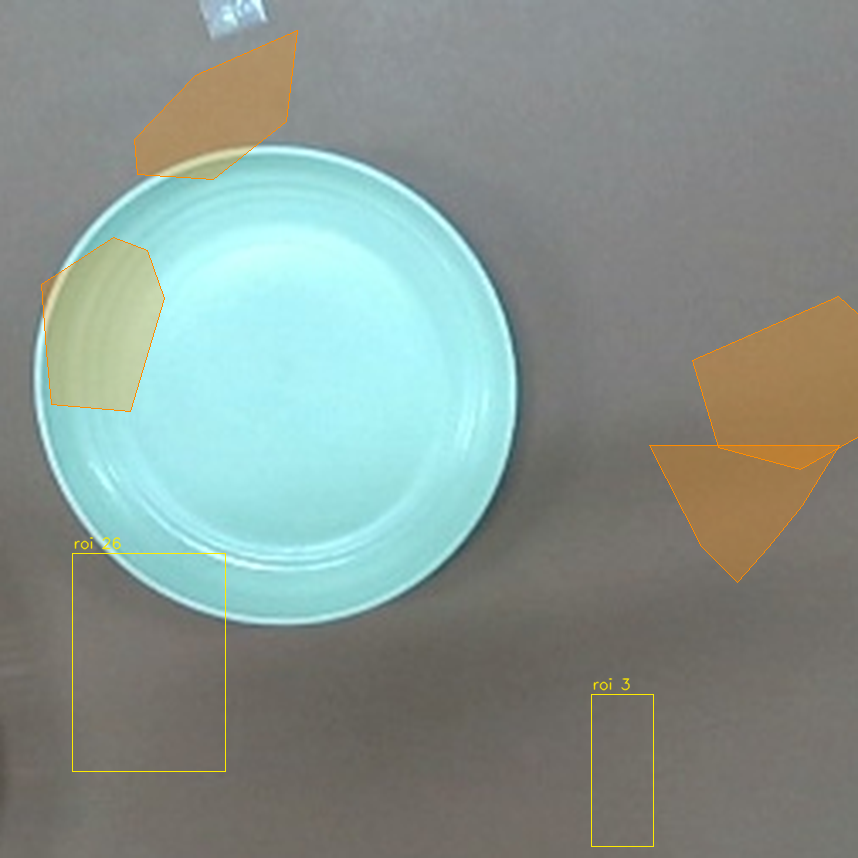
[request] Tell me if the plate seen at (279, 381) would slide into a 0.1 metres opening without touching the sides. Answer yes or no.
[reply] No
